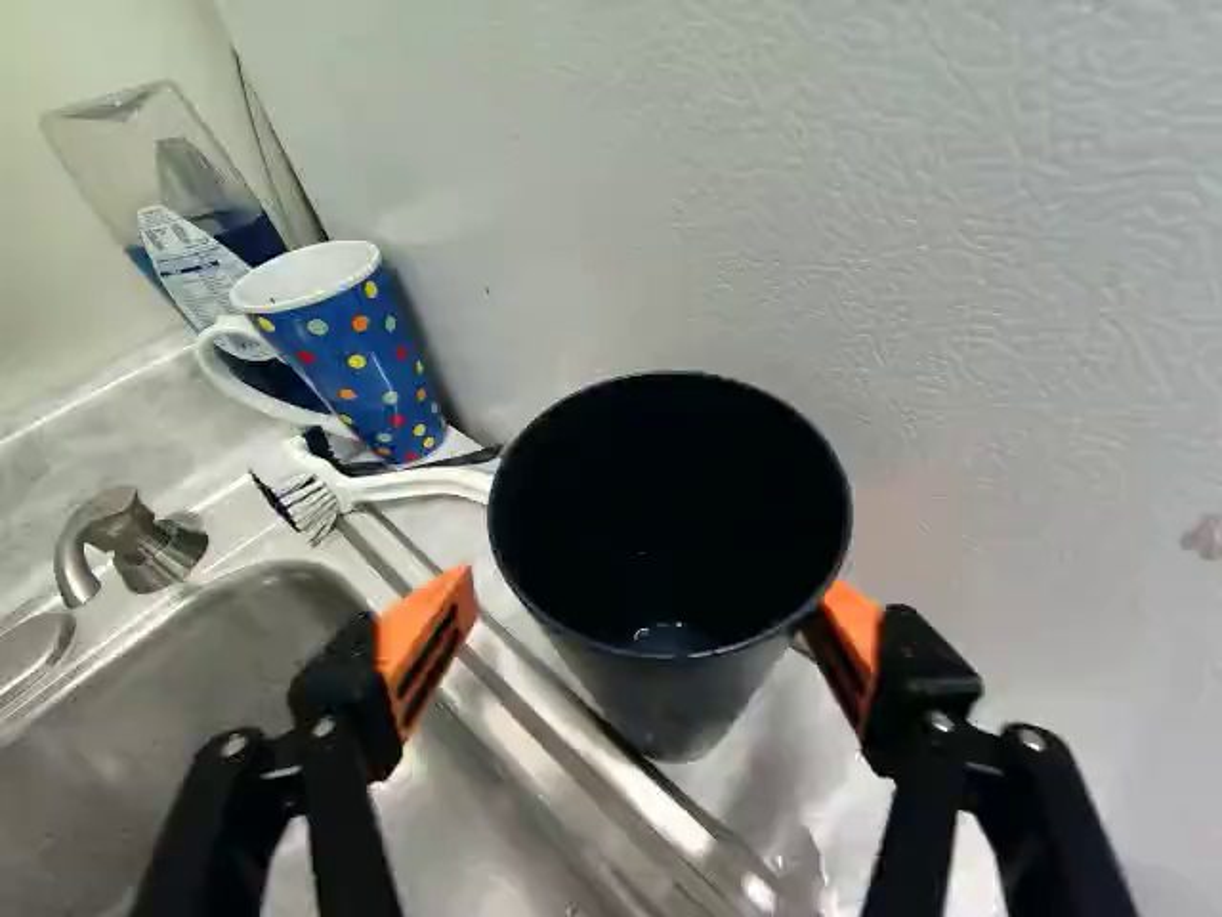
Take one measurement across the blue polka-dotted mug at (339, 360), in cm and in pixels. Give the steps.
True size ≈ 12.4 cm
Opposite edges: (240, 399), (409, 333)
Size in the image = √((409 − 240)² + (399 − 333)²) = 181 px
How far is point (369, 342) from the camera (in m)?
0.287
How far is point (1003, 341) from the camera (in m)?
0.104
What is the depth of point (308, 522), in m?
0.302
